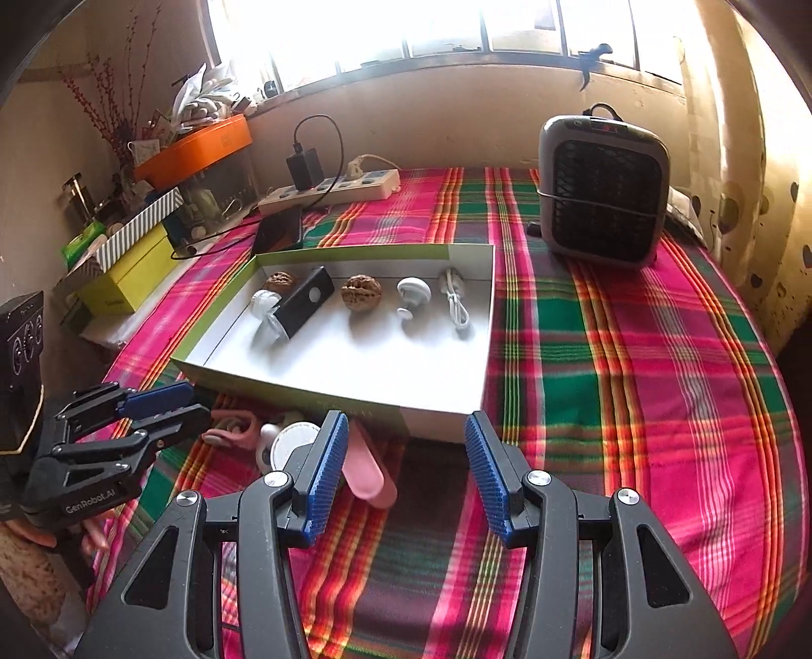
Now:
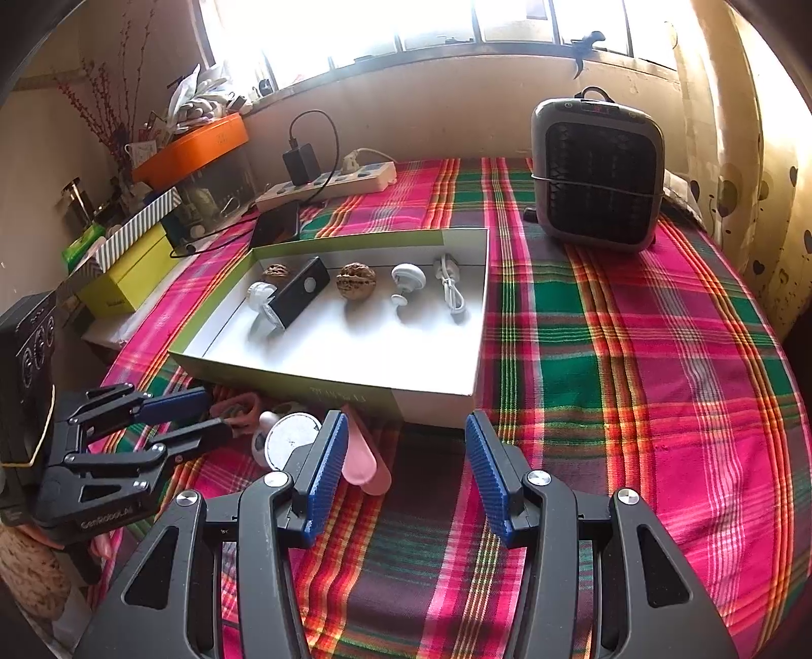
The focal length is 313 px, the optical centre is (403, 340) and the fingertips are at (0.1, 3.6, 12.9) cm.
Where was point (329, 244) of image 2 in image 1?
[334, 254]
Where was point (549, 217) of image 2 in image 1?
[554, 233]
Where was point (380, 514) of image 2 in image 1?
[386, 526]
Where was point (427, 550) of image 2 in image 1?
[431, 561]
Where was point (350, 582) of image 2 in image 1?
[357, 592]
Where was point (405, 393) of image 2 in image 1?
[412, 411]
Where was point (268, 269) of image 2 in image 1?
[272, 277]
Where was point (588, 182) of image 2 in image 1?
[594, 201]
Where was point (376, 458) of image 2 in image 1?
[382, 472]
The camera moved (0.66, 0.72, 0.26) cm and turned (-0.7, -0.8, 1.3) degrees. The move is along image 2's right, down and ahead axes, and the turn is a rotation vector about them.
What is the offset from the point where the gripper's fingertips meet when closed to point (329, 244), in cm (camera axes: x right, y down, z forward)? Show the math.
Same point in image 1: (334, 254)
Lens distortion: small
With the camera's turn undone = (334, 254) rotated by (0.7, 0.8, -1.3) degrees = (336, 252)
Parallax in y = 252 - 244 = 8 px, too small to triangulate
Depth by eye: about 27.1 cm
Right of the camera: about -6.8 cm
Down from the camera: about -8.8 cm
Offset = (right, down, depth) - fingertips = (-6.8, -8.8, 27.1) - (0.1, 3.6, 12.9) = (-6.9, -12.4, 14.2) cm
Between the fingers? no
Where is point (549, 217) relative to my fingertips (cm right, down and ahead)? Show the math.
Same point in image 1: (554, 233)
Lens distortion: too large to triangulate
Depth by eye: about 23.8 cm
Right of the camera: about 12.8 cm
Down from the camera: about -10.8 cm
Offset = (right, down, depth) - fingertips = (12.8, -10.8, 23.8) - (0.1, 3.6, 12.9) = (12.7, -14.4, 10.9) cm
Between the fingers? no
